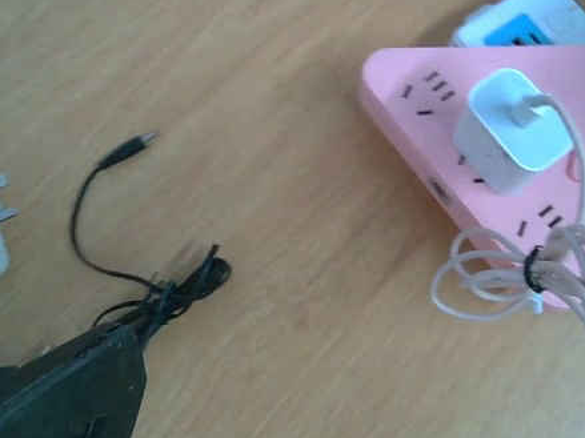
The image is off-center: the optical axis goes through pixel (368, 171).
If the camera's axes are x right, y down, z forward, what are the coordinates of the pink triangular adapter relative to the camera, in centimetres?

(2.9, -1.8, 24.7)

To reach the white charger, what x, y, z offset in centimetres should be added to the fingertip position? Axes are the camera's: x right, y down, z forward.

(5.6, -5.0, 10.8)

